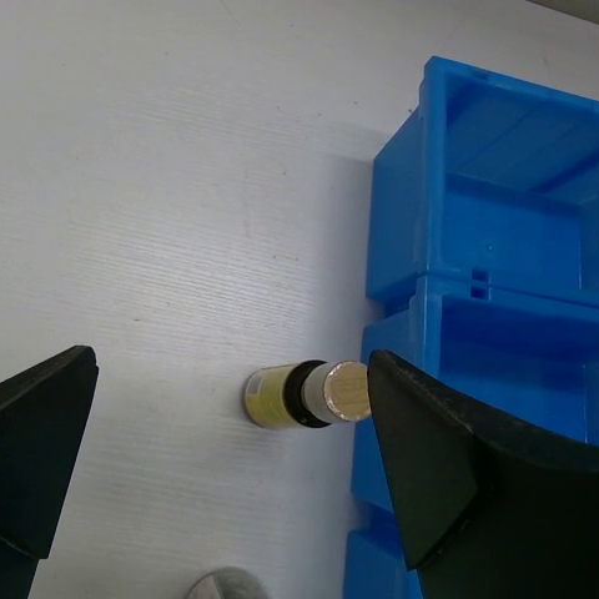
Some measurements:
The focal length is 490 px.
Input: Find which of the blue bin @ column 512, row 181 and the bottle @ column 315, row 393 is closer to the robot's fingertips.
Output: Closer one's the bottle.
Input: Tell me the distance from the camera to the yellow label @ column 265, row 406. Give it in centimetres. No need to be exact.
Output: Close to 31 cm.
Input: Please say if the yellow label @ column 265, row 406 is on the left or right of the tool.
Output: I'm going with right.
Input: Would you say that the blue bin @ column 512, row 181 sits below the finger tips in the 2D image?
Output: No.
